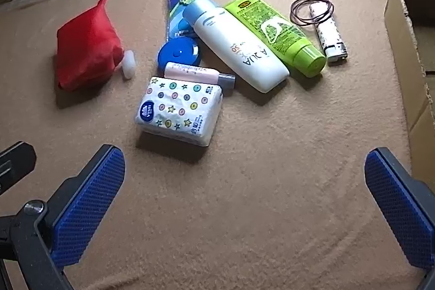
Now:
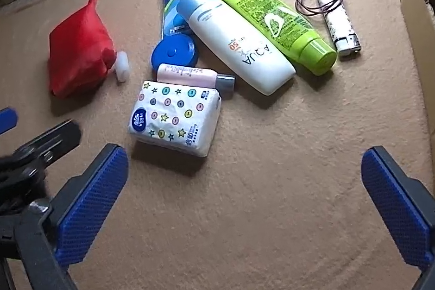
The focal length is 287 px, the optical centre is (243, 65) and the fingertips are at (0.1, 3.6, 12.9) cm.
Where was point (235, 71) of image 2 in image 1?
[236, 71]
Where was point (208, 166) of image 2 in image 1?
[209, 154]
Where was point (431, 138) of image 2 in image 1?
[409, 134]
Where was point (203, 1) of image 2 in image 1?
[207, 8]
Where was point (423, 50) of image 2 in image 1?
[402, 58]
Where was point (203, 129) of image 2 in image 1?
[207, 120]
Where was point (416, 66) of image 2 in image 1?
[396, 73]
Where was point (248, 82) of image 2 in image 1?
[247, 81]
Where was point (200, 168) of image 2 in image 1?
[201, 156]
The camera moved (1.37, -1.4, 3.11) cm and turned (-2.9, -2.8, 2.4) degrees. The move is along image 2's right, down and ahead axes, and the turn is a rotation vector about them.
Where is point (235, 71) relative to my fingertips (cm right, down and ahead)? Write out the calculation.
Match in image 1: (236, 71)
Lens distortion: small
Corrected for the turn = (236, 71) rotated by (2.9, 2.8, -2.4) degrees = (250, 56)
Disparity in x = 250 - 235 = 15 px
Pixels from centre = 250 - 243 = 7 px
Depth = (focal length * move right - pixels from centre * move ahead) / disparity = (287 * 1.37 - 7 * 3.11) / 15 = (393.19 - 21.77) / 15 = 371.42 / 15 = 24.8 cm
Right of the camera = (x - centre x) * depth / focal length = (235 - 243) * 24.8 / 287 = -0.7 cm
Down from the camera = (y - centre y) * depth / focal length = (71 - 65) * 24.8 / 287 = 0.5 cm
From the fingertips = (right, down, depth) - fingertips = (-0.7, 0.5, 24.8) - (0.1, 3.6, 12.9) = (-0.8, -3.1, 11.9) cm
Between the fingers? no
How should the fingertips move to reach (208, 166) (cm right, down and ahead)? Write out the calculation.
Match in image 1: (209, 154)
Lens distortion: small
Corrected for the turn = (209, 154) rotated by (2.9, 2.8, -2.4) degrees = (227, 139)
Disparity in y = 139 - 166 = -27 px
Pixels from centre = 139 - 65 = 74 px
Depth = (focal length * move down - pixels from centre * move ahead) / disparity = (287 * (-1.4) - 74 * 3.11) / (-27) = (-401.8 - 230.14) / (-27) = -631.94 / (-27) = 23.4 cm
Right of the camera ~ -3.0 cm
Down from the camera ~ 8.6 cm
From the fingertips = (right, down, depth) - fingertips = (-3.0, 8.6, 23.4) - (0.1, 3.6, 12.9) = (-3.1, 5.0, 10.5) cm
Between the fingers? no
